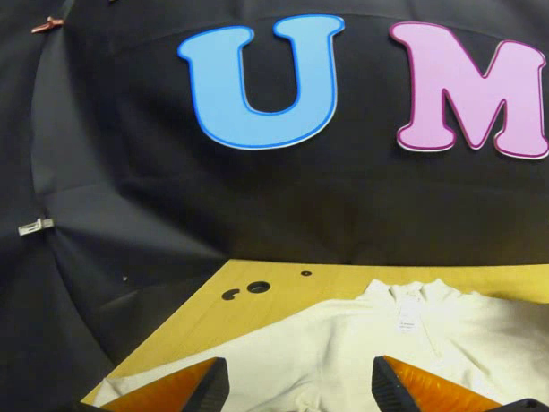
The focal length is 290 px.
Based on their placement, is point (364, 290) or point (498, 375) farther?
point (364, 290)

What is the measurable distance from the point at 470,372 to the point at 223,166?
2.052 feet

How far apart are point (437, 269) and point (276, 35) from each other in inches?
27.00

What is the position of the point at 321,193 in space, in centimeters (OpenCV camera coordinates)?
(9.6, -3.2, 59.1)

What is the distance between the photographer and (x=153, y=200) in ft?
2.26

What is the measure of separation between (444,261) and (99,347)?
0.94 metres

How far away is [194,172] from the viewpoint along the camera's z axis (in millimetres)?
637

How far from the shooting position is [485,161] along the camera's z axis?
45.4cm

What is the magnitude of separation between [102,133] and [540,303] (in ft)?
3.74

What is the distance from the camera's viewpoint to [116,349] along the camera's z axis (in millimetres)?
617

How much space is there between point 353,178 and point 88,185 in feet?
2.15

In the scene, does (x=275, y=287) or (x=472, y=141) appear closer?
(x=472, y=141)

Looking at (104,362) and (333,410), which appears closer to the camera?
(333,410)

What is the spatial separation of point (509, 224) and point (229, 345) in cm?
65.7

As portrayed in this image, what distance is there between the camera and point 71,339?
0.53 m

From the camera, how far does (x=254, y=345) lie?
0.41m

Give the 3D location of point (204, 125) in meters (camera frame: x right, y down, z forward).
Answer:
(-0.147, -0.192, 0.569)

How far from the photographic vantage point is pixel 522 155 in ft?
1.36

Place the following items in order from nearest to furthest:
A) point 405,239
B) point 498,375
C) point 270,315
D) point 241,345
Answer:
point 498,375
point 241,345
point 270,315
point 405,239

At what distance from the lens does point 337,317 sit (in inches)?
17.82

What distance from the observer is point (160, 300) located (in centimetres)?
70.9

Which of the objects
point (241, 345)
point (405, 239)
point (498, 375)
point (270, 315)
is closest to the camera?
point (498, 375)

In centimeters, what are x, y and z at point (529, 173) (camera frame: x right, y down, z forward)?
(53.4, -10.2, 42.7)
